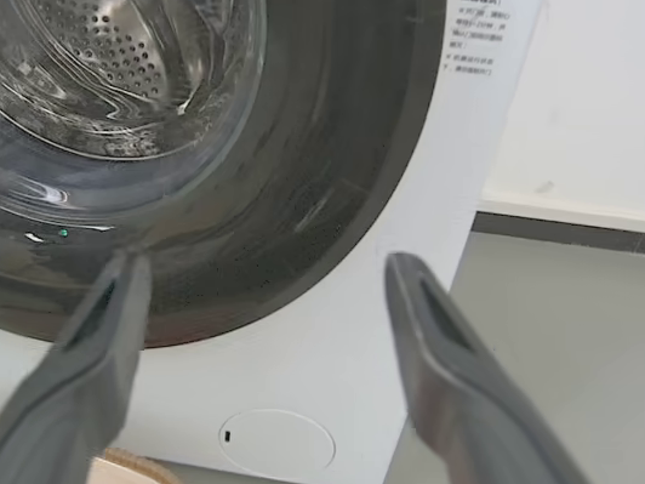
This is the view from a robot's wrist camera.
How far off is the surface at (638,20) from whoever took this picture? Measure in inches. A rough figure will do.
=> 36in.
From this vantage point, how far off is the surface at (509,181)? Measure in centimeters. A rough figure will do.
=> 108cm.
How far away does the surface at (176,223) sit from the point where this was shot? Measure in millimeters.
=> 429mm.
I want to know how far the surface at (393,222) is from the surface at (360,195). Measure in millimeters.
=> 75mm.
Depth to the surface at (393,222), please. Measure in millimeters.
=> 434mm.
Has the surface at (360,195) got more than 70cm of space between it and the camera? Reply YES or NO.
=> NO.
